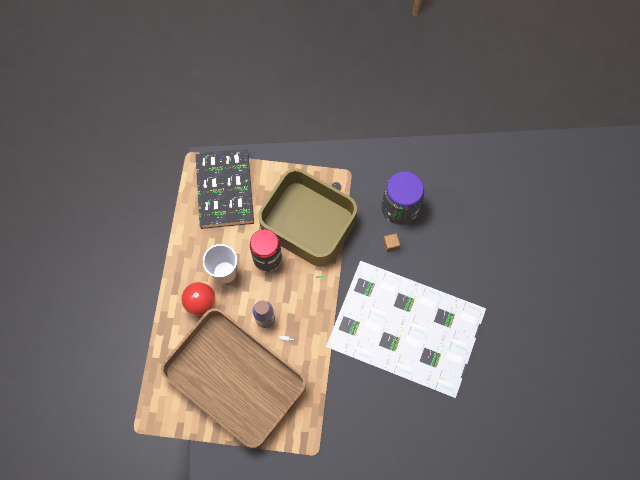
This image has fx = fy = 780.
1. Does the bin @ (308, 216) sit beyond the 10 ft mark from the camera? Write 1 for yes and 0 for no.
0
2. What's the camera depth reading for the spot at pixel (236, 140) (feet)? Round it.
9 ft
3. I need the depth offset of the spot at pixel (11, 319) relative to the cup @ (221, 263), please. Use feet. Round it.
2 ft
